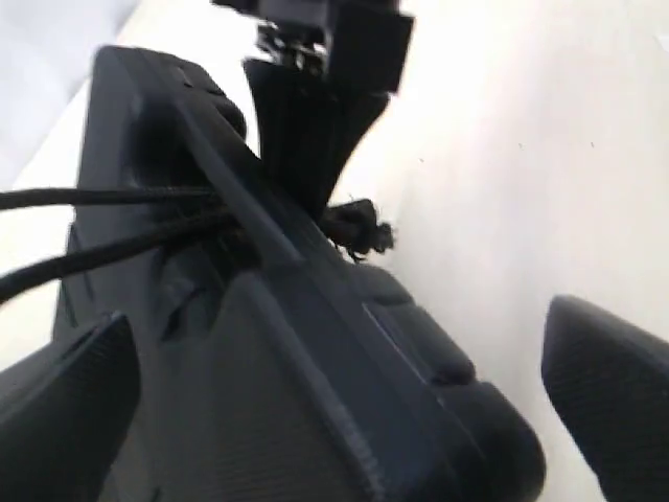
* **the spot at pixel (333, 135) depth value:** 19.5 centimetres
* **z offset the spot at pixel (76, 51) from the spot at pixel (518, 48):** 26.7 centimetres
* **the spot at pixel (553, 380) or the spot at pixel (68, 31) in front:** The spot at pixel (553, 380)
* **the spot at pixel (160, 23) depth estimate:** 71.7 centimetres
* **the spot at pixel (49, 154) camera range:** 60.3 centimetres
